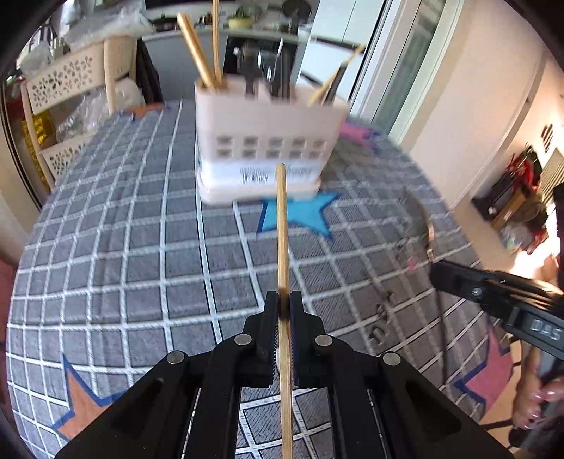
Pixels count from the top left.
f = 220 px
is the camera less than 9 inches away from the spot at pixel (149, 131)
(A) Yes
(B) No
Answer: (B) No
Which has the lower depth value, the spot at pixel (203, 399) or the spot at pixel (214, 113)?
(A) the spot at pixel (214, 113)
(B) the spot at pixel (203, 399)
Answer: (B) the spot at pixel (203, 399)
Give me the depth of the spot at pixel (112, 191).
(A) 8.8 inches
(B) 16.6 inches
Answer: (A) 8.8 inches
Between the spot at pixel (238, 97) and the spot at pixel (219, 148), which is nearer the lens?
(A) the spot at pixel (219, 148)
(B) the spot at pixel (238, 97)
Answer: (B) the spot at pixel (238, 97)
